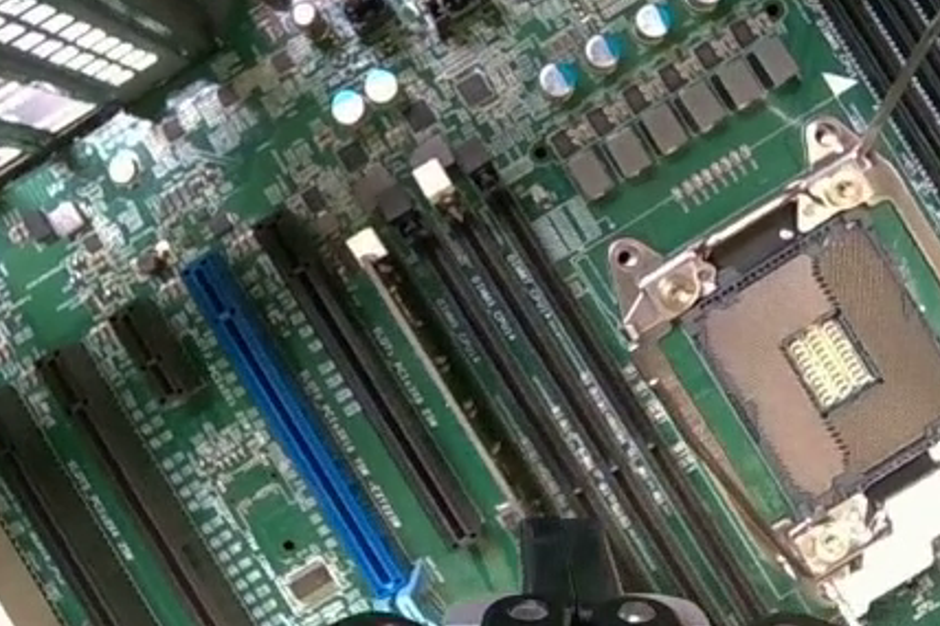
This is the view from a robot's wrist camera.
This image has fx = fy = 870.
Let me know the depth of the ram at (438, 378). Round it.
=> Estimated at 20 cm.
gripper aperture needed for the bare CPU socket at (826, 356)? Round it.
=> That'd be about 5 cm.
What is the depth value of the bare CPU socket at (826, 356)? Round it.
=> 21 cm from the camera.
